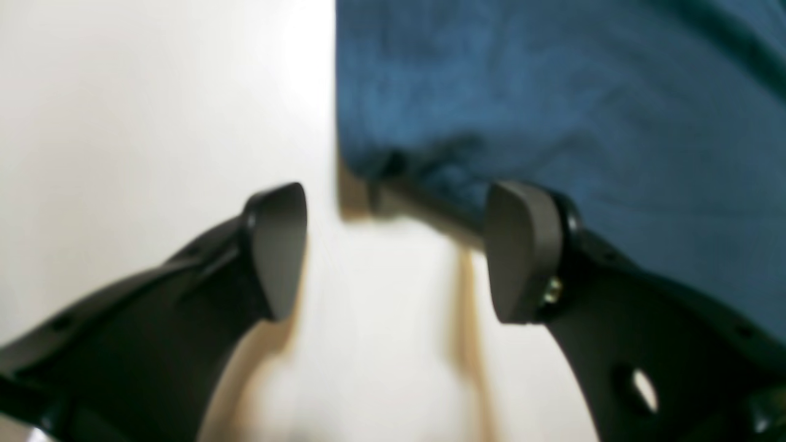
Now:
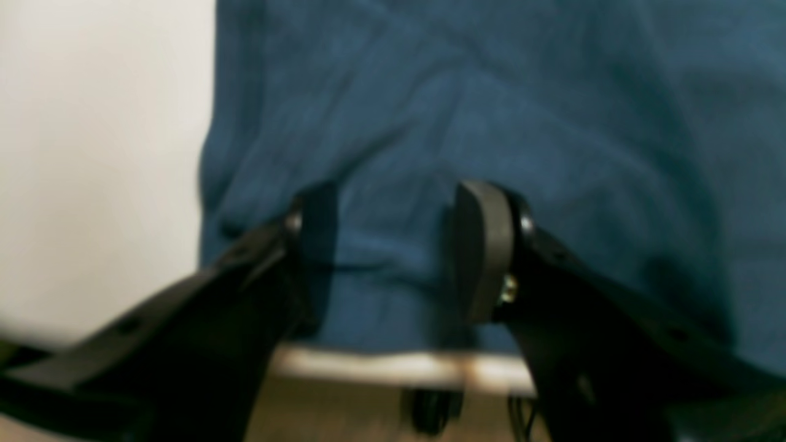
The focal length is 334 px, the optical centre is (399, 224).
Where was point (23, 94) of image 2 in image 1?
out of view
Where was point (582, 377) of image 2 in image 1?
on the gripper
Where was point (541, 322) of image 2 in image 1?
on the gripper
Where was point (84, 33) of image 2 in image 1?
out of view
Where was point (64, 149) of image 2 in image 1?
out of view
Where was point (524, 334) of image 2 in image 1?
on the gripper
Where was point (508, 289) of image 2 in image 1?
on the gripper
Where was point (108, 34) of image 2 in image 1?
out of view
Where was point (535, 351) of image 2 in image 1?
on the gripper
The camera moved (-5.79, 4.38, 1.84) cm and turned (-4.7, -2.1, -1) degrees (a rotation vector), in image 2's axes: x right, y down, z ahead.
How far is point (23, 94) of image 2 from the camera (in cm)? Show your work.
Match in image 1: out of view, so can't triangulate
Estimated depth ≈ 11.0 cm
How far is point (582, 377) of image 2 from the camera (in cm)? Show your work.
Match in image 1: it moves with the camera, so can't triangulate
Estimated depth ≈ 6.9 cm
